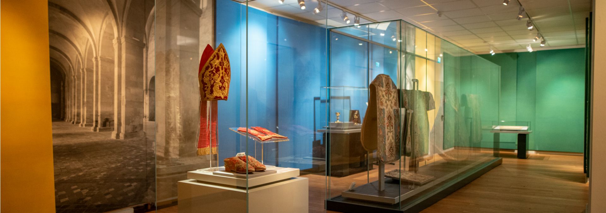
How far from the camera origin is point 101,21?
4359 mm

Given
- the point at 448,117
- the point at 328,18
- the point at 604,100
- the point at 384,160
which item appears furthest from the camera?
the point at 328,18

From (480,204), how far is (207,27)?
3771 mm

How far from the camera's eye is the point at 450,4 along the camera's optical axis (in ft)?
21.3

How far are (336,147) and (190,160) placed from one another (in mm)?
2161

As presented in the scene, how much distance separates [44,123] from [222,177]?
1931 millimetres

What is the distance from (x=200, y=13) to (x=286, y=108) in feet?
2.72

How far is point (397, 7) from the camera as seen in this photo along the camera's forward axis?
6648 millimetres

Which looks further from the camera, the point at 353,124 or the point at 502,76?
the point at 502,76

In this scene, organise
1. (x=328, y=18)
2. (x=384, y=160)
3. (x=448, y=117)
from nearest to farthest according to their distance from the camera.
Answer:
(x=384, y=160)
(x=448, y=117)
(x=328, y=18)

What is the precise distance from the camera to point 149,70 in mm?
4680

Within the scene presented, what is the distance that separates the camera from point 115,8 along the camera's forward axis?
4.46 meters

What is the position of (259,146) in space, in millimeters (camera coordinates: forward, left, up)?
(2693, 279, -254)

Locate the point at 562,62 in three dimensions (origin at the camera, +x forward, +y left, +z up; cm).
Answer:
(687, -426, 73)

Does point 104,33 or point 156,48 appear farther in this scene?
point 104,33

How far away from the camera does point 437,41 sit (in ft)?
16.9

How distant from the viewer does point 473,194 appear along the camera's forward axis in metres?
5.30

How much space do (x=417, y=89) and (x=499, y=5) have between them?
10.0 feet

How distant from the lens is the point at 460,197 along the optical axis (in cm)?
517

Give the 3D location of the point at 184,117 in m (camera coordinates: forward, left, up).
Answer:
(2.75, 0.77, -0.07)

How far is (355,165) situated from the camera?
15.3 feet

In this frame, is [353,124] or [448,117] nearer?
[353,124]

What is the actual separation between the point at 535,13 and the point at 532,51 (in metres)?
1.00
